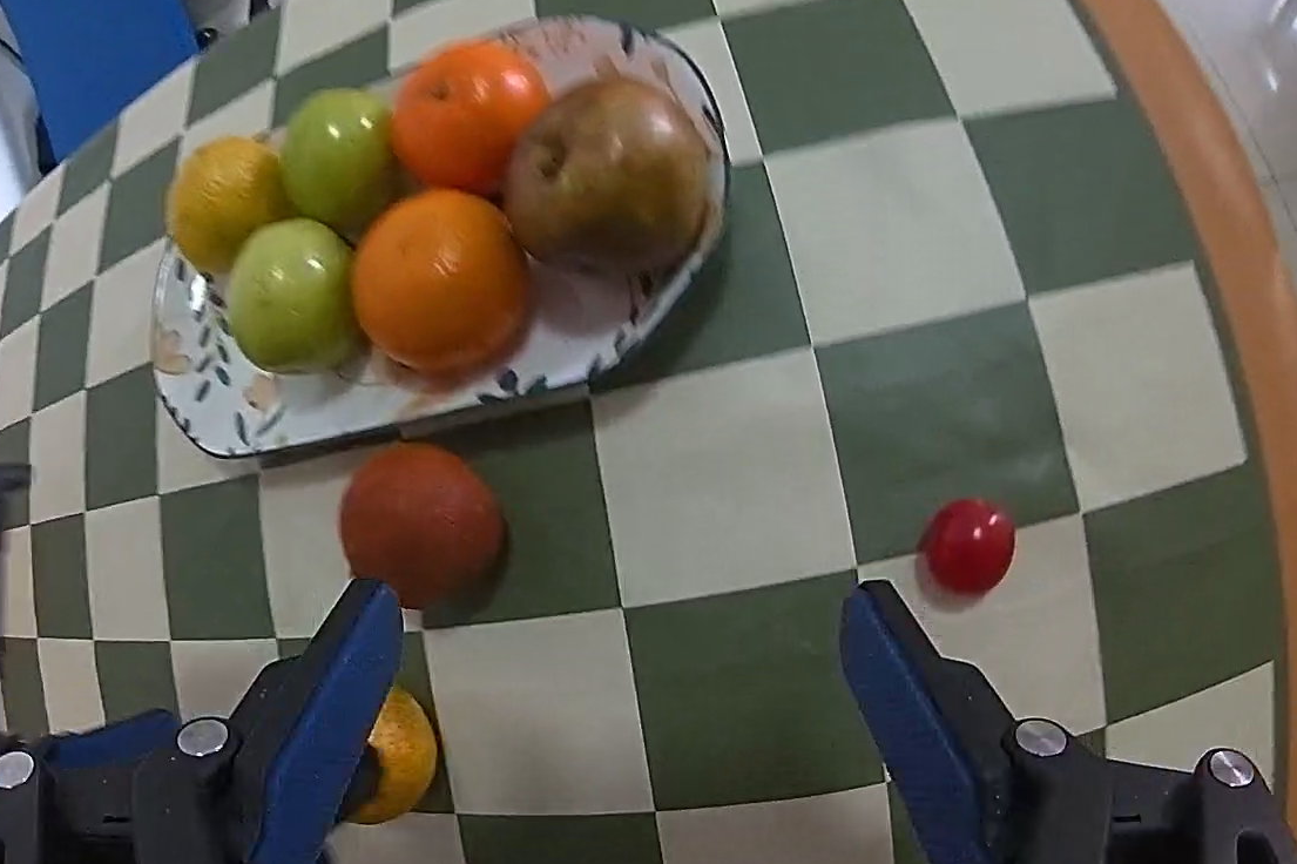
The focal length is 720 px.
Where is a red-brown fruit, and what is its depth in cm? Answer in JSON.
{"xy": [423, 524], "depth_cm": 22.1}
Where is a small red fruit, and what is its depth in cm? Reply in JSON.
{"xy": [972, 546], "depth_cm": 19.6}
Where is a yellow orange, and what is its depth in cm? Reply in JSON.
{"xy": [400, 758], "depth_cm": 21.9}
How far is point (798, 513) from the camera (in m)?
0.23
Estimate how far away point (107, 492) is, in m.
0.33
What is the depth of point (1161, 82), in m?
0.21
